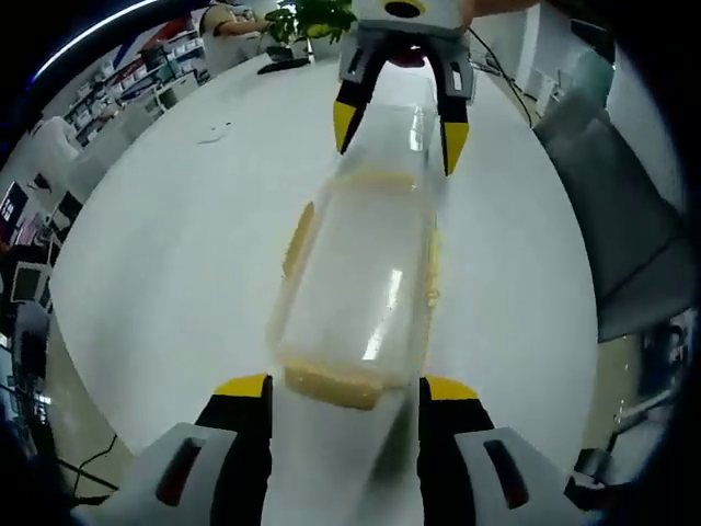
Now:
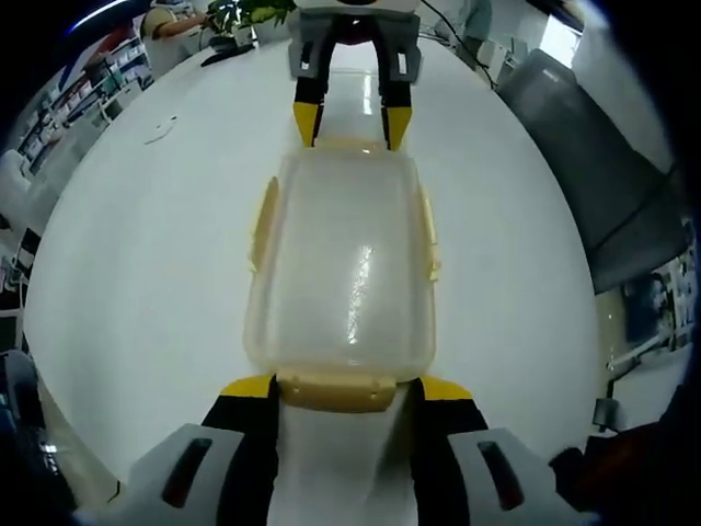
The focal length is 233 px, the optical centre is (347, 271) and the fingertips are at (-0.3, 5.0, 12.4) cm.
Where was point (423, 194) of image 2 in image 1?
[433, 234]
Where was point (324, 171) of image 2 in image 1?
[358, 201]
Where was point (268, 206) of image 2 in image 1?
[302, 227]
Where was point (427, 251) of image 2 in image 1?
[429, 281]
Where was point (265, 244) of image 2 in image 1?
[296, 258]
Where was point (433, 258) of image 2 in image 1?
[433, 287]
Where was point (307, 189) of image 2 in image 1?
[340, 215]
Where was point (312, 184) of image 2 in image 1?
[346, 211]
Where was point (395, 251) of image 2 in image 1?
[406, 278]
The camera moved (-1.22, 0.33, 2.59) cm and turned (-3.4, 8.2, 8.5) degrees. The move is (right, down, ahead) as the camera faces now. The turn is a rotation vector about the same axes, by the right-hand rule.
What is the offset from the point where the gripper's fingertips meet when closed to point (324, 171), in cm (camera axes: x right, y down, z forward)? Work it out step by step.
Same point in image 1: (358, 201)
Lens distortion: too large to triangulate
Estimated depth ~ 17.0 cm
Right of the camera ~ -1.8 cm
Down from the camera ~ -7.8 cm
From the fingertips = (right, down, depth) - fingertips = (-1.8, -7.8, 17.0) - (-0.3, 5.0, 12.4) = (-1.5, -12.8, 4.6) cm
Would closing now pinch that exact spot? no
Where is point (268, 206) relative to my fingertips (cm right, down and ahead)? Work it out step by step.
Same point in image 1: (302, 227)
Lens distortion: too large to triangulate
Estimated depth ~ 15.0 cm
Right of the camera ~ -5.4 cm
Down from the camera ~ -4.5 cm
From the fingertips = (right, down, depth) - fingertips = (-5.4, -4.5, 15.0) - (-0.3, 5.0, 12.4) = (-5.1, -9.5, 2.6) cm
Would closing now pinch that exact spot? no
